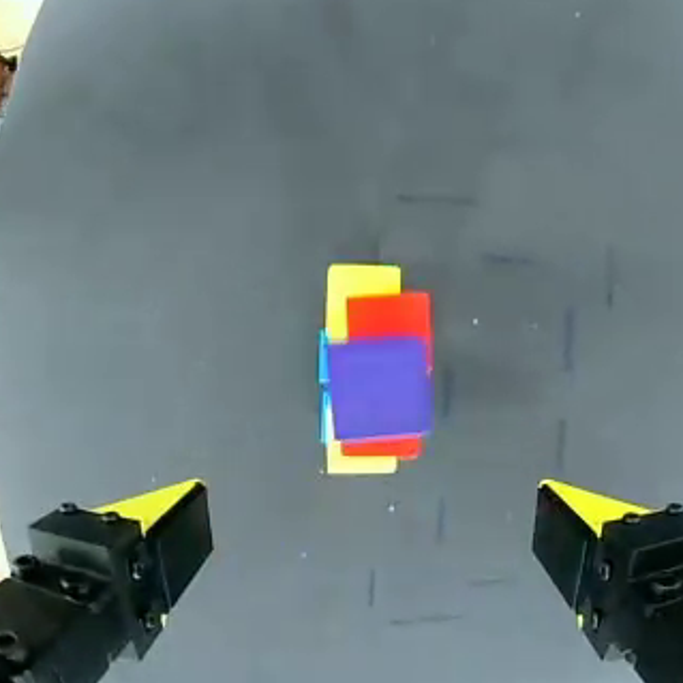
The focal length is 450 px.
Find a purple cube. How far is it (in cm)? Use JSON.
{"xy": [377, 375], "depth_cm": 15.6}
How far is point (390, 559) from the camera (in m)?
0.288
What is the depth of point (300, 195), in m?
0.275
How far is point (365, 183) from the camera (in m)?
0.277
